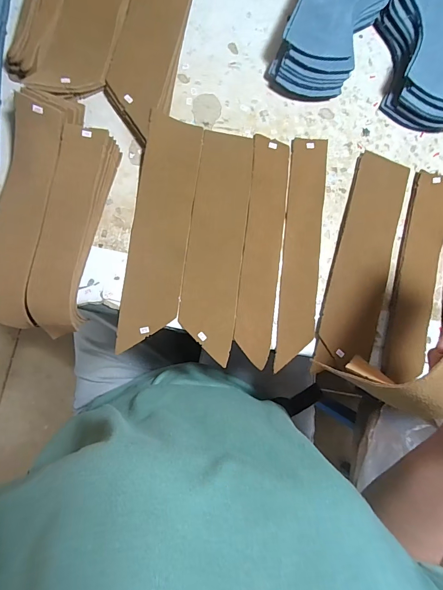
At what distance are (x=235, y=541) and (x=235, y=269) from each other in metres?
0.221

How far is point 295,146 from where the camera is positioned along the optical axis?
35.0cm

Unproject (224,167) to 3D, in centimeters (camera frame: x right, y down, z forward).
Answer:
(0.4, -13.0, 34.0)

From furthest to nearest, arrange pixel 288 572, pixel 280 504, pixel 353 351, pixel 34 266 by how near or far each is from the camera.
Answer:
1. pixel 353 351
2. pixel 34 266
3. pixel 280 504
4. pixel 288 572

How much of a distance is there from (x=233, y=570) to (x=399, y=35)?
19.39 inches

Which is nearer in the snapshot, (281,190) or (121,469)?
(121,469)

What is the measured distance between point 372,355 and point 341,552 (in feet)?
0.672

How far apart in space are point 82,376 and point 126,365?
7.5 centimetres

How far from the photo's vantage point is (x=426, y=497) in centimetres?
27.5

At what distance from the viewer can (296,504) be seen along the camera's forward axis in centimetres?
19.1

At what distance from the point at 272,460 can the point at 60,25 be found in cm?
42.2

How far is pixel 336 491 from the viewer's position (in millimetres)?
202

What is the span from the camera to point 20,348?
110.9 cm

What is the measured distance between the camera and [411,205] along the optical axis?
1.167 feet

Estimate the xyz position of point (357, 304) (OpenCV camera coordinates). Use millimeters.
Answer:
(136, 9, 334)

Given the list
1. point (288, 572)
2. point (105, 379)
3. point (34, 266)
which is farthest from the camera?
point (105, 379)

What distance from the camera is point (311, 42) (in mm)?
320

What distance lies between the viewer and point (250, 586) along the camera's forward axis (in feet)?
0.503

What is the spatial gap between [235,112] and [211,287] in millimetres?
186

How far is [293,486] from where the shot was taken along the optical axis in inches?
7.89

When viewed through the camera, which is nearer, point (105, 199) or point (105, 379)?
point (105, 199)

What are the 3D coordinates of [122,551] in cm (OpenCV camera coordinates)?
(-4.4, 11.4, 14.7)

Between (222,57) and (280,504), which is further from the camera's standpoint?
(222,57)
